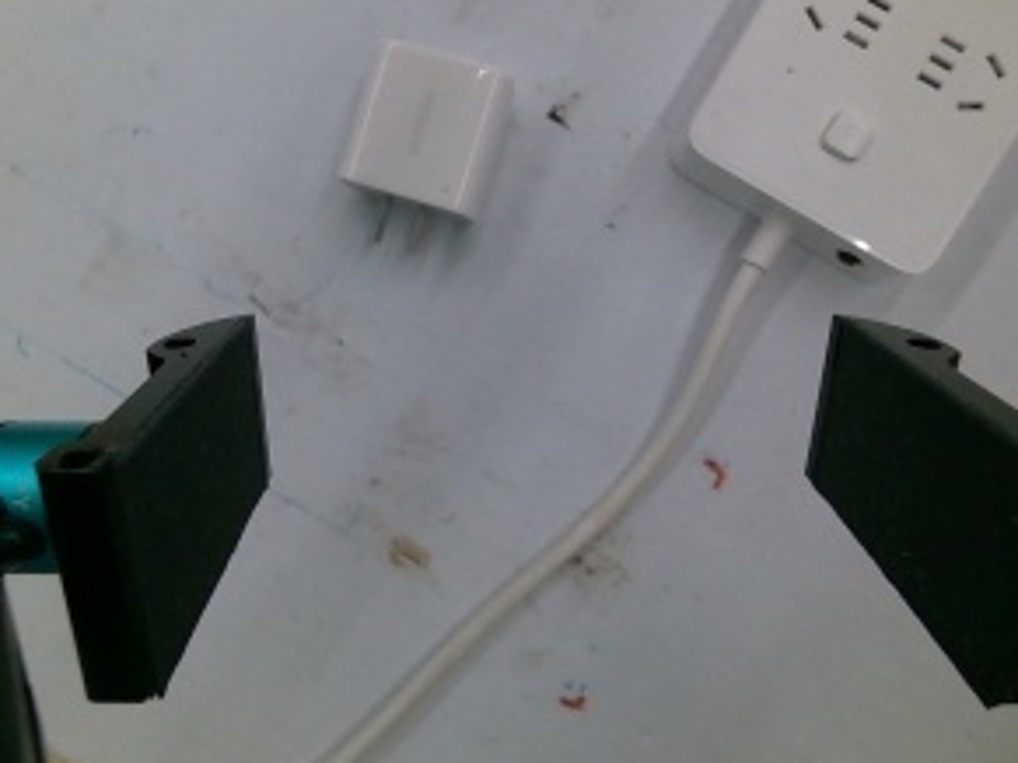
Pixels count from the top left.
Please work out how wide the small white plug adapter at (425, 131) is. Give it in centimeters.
4.9 cm

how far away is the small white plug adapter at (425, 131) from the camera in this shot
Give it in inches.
9.8 in

